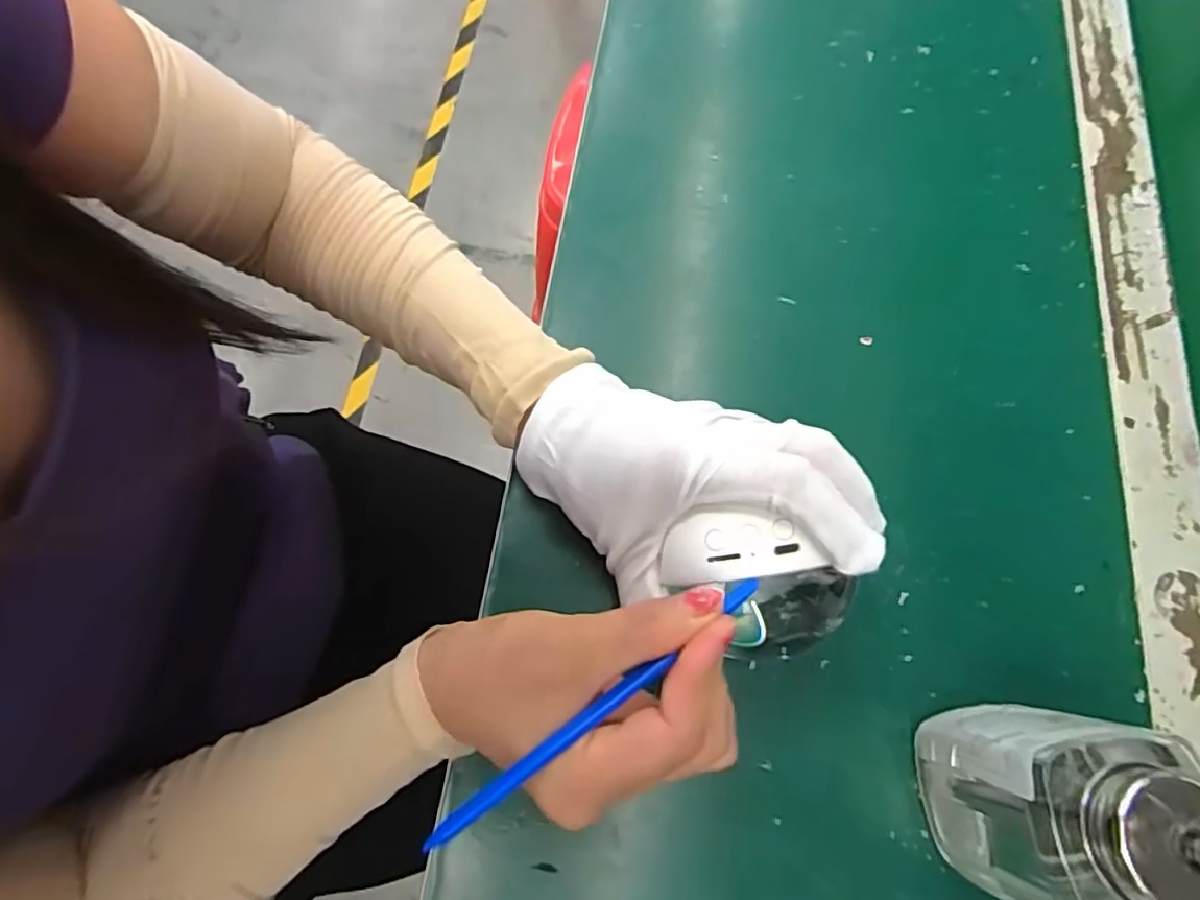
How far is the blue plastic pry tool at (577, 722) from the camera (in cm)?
20.2
